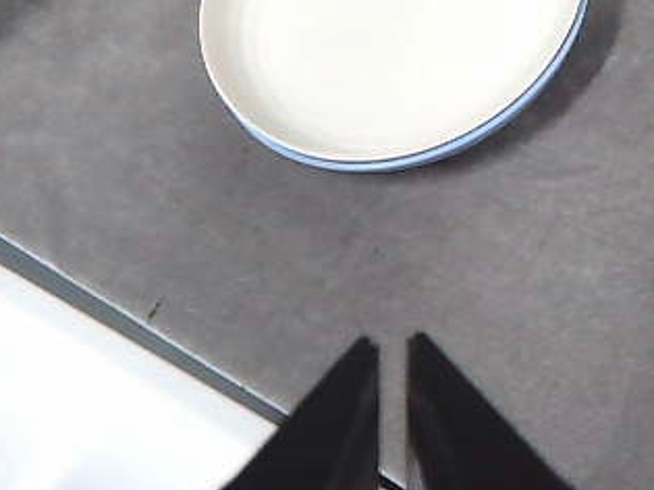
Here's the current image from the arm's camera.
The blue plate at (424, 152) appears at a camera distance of 43 centimetres.
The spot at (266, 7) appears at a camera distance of 52 centimetres.
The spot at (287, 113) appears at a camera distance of 47 centimetres.
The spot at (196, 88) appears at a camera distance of 52 centimetres.
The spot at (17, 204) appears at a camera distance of 53 centimetres.
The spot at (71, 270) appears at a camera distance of 50 centimetres.
